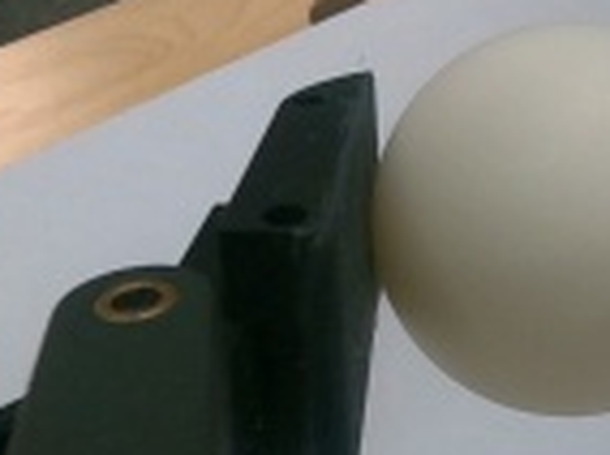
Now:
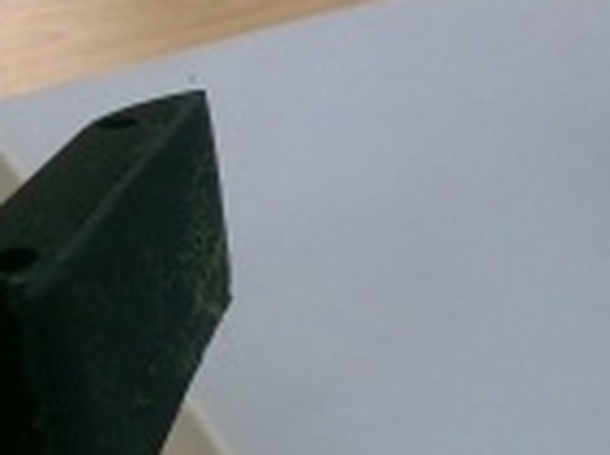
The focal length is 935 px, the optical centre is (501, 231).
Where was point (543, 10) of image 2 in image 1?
[393, 59]
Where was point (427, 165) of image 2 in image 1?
hidden
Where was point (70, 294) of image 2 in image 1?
on the gripper
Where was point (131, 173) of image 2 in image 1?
on the gripper
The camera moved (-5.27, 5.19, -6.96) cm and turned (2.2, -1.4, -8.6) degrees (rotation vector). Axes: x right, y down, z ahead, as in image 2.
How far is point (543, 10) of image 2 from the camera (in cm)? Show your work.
In image 1: (393, 59)
Lens distortion: small
Corrected for the turn = (393, 59) rotated by (-2.2, 1.4, 8.6) degrees = (441, 84)
Disparity in x = 441 - 543 = -102 px
Pixels from centre = 441 - 501 = -60 px
Depth = (focal length * move right - pixels from centre * move ahead) / disparity = (935 * (-5.27) - (-60) * (-6.96)) / (-102) = (-4927.45 - 417.6) / (-102) = -5345.05 / (-102) = 52.4 cm
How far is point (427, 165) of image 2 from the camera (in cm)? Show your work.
In image 1: hidden, so can't triangulate
Depth ≈ 41.3 cm
